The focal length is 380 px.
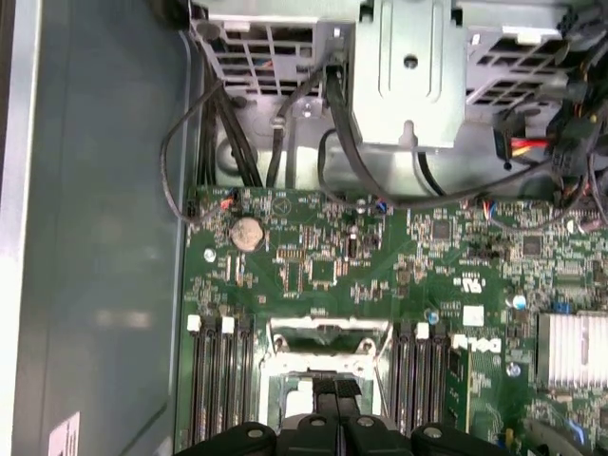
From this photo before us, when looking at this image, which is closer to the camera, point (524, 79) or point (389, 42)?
point (389, 42)

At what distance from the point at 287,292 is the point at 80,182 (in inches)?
5.46

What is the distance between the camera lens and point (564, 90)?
15.8 cm

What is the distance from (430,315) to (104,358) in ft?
0.581

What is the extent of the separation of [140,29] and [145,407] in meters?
0.187

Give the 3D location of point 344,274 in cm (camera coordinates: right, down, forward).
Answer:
(2.5, 2.6, 23.8)

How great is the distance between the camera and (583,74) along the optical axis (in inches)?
6.42

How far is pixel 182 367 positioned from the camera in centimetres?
23.4

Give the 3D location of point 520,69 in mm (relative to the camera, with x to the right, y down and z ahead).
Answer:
(114, -87, 197)

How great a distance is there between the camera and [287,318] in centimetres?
23.7

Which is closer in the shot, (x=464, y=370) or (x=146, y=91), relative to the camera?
(x=146, y=91)

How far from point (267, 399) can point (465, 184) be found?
0.625ft

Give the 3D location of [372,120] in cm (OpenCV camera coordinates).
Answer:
(2.9, -4.8, 15.9)

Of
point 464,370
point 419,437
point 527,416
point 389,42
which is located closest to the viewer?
point 419,437

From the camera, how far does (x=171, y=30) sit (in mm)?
202

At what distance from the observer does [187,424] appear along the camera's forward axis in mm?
234

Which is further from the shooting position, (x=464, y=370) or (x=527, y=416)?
(x=527, y=416)

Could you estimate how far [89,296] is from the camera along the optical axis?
5.51 inches

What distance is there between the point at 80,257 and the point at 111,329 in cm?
4.1

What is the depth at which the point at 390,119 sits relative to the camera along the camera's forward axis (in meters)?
0.159

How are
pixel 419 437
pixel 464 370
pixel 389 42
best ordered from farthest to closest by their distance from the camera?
pixel 464 370
pixel 389 42
pixel 419 437

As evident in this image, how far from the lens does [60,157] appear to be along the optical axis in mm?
117
